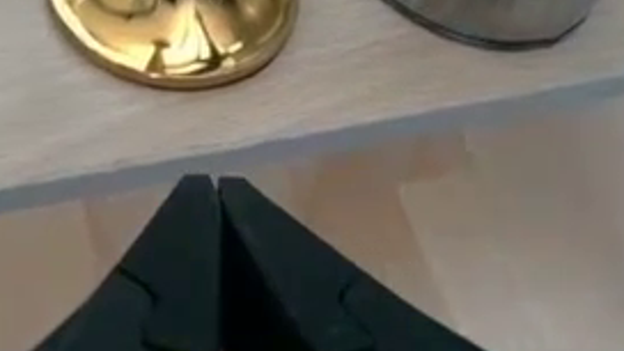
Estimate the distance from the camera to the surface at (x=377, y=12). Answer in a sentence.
The distance from the camera to the surface at (x=377, y=12) comes out to 20.5 centimeters.

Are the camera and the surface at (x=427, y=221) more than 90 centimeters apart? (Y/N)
N

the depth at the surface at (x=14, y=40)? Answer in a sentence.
From where the picture was taken, the surface at (x=14, y=40) is about 16.8 centimeters away.

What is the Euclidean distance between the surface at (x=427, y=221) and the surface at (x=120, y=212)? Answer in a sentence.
distance from the surface at (x=427, y=221) to the surface at (x=120, y=212) is roughly 13.8 centimeters

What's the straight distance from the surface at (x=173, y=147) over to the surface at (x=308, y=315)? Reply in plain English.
Straight-line distance, the surface at (x=173, y=147) to the surface at (x=308, y=315): 10.4 centimeters.

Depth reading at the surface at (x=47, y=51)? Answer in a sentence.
The estimated depth of the surface at (x=47, y=51) from the camera is 17.0 centimeters.

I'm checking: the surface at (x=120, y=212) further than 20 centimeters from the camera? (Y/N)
Y

